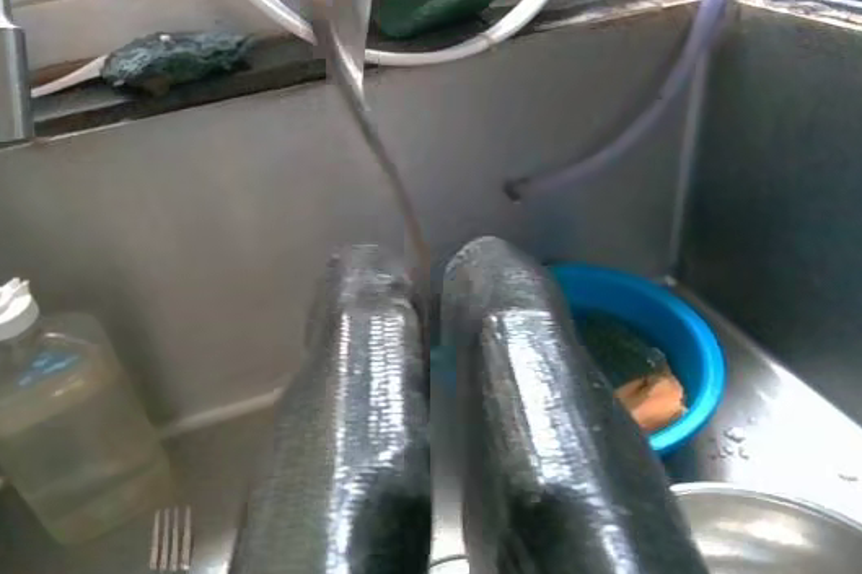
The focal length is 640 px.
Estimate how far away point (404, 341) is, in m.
0.07
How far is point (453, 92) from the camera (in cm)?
37.4
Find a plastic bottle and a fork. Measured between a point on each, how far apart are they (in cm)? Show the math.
Plastic bottle: pixel (52, 403), depth ~ 32.1 cm
Fork: pixel (167, 568), depth ~ 34.8 cm
Difference across the image ~ 10.8 cm
Depth difference = 34.8 - 32.1 = 2.7 cm
Total distance = sqrt(difference across the image**2 + depth difference**2) = sqrt(10.8**2 + 2.7**2) = 11.1 cm
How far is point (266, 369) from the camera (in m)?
0.42
